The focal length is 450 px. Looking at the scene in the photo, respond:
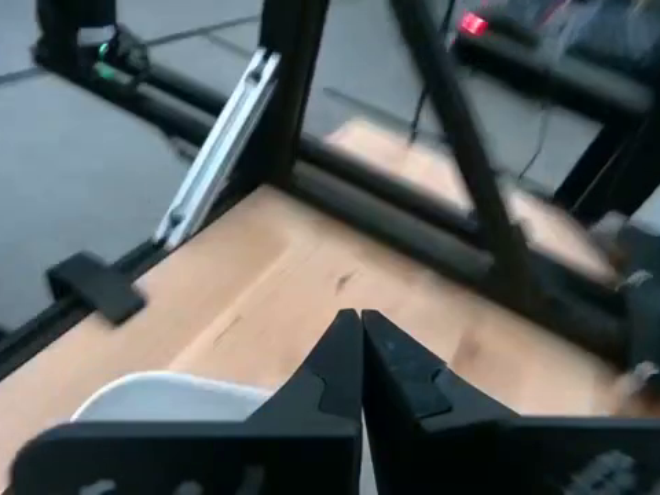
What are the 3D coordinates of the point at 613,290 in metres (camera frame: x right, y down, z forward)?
(0.218, 0.033, 0.342)

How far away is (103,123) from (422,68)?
163.2cm

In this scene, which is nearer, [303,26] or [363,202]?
[303,26]

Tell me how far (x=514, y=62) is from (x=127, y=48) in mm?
521

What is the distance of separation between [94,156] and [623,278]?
5.039 feet

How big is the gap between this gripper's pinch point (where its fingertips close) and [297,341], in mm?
169

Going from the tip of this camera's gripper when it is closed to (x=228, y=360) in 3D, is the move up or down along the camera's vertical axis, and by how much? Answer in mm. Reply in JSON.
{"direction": "down", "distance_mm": 45}

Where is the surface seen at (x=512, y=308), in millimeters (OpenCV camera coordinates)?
(133, 45, 326)

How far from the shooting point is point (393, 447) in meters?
0.075

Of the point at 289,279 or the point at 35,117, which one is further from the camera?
the point at 35,117

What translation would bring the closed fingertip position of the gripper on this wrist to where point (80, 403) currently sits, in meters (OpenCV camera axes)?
(-0.133, 0.059, 0.107)

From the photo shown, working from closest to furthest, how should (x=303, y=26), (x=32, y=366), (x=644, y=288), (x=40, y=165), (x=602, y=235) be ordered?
(x=32, y=366) < (x=303, y=26) < (x=644, y=288) < (x=602, y=235) < (x=40, y=165)

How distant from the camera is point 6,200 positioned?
1.245 meters

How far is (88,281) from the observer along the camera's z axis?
0.259 m

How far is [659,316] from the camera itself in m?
0.324

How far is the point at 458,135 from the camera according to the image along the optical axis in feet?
0.936

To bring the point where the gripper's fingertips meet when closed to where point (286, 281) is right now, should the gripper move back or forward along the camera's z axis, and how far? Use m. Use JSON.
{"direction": "forward", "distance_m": 0.195}

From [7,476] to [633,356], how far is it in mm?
358

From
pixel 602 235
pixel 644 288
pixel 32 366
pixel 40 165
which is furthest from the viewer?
pixel 40 165

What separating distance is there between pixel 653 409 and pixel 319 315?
0.750 feet

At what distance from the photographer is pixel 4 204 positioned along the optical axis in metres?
1.231

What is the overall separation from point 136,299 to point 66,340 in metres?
0.042

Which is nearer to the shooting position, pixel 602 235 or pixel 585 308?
pixel 585 308

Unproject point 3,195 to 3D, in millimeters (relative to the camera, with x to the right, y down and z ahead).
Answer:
(-944, -149, 1250)

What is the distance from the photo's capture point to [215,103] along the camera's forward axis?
0.421 meters

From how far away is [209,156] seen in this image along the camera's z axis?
0.308 meters

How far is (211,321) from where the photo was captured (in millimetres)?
268
